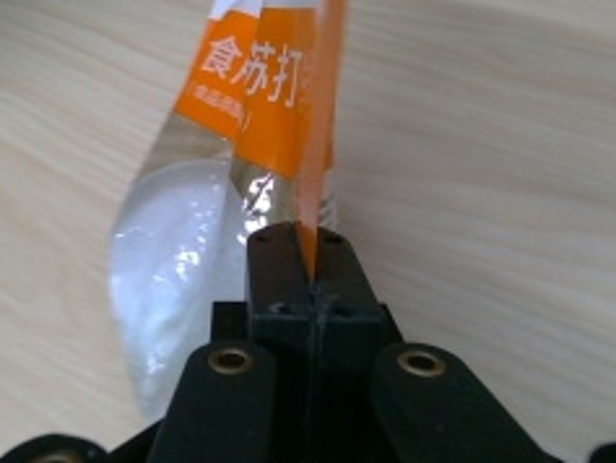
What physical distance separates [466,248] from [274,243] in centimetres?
12.5

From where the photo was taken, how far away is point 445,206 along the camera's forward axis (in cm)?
22.0

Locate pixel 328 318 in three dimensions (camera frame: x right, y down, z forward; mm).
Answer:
(3, 11, 76)

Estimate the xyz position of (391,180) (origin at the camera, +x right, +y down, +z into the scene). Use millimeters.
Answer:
(32, -20, 228)

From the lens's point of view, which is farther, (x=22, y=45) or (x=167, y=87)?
(x=22, y=45)

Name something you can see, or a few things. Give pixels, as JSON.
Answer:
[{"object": "bag", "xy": [258, 71]}]

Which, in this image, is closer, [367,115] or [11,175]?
[367,115]

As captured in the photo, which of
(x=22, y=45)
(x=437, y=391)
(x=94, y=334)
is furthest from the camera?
(x=22, y=45)

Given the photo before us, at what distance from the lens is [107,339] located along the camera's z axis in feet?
0.720

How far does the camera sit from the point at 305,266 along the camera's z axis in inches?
3.60

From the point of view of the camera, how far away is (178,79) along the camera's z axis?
272mm

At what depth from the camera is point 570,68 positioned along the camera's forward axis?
9.25 inches

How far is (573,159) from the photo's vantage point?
0.219 m

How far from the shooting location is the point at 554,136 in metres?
0.224

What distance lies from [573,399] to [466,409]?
5.58 inches

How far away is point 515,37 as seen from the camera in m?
0.246

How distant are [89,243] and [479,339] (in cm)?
16.2

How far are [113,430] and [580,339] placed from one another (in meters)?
0.165
